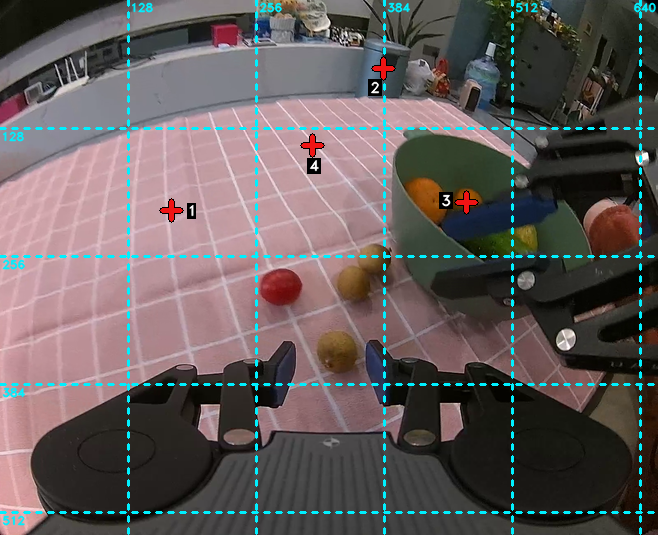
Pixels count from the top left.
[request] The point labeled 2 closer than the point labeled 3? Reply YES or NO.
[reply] NO
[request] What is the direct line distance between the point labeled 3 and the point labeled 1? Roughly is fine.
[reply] 30 centimeters
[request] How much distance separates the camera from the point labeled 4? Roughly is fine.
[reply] 37 centimeters
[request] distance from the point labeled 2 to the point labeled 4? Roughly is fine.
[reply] 128 centimeters
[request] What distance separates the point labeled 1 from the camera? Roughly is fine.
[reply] 27 centimeters
